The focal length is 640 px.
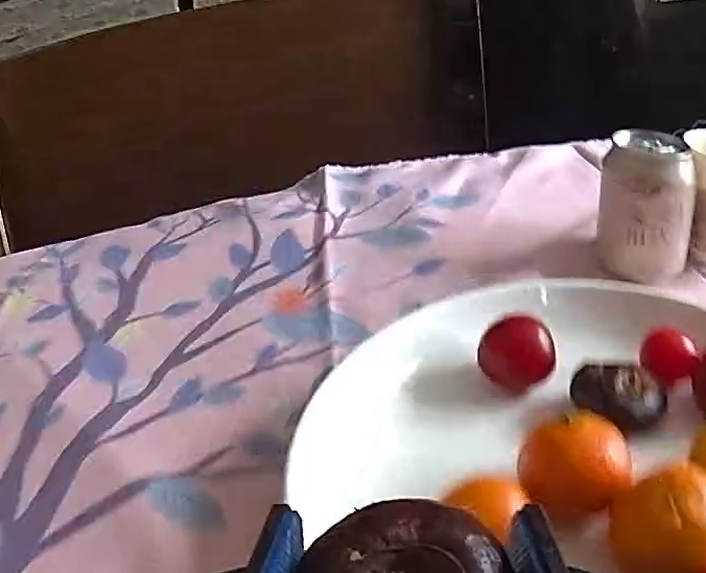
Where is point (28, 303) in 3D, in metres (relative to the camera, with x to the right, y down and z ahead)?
(-0.252, 0.007, 0.455)

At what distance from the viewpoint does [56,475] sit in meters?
0.299

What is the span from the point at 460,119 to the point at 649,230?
81.6 centimetres

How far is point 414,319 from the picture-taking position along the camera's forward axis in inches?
12.89

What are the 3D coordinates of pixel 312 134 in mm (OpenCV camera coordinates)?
(-73, -271, 1120)

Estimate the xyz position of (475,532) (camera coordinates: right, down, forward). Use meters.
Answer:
(0.021, 0.042, 0.103)

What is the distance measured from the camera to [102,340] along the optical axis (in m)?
0.408

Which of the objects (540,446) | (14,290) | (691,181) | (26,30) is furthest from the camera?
(26,30)

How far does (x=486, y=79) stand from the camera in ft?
3.464

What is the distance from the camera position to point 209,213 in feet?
1.805

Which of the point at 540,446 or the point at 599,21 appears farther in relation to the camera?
the point at 599,21

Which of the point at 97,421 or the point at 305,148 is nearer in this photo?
the point at 97,421

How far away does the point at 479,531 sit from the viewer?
0.339 ft

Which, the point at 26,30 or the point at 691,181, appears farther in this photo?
the point at 26,30

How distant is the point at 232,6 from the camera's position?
102.0 cm

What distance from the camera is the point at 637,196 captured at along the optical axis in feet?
1.230

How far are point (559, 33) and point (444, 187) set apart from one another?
668 mm

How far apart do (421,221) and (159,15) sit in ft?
2.658

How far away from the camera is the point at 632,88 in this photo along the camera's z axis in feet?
3.569

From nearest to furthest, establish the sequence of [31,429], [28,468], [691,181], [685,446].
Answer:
1. [685,446]
2. [28,468]
3. [31,429]
4. [691,181]

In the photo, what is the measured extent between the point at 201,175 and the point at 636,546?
1032 millimetres

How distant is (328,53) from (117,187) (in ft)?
1.425

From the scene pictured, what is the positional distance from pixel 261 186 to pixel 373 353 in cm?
87.5
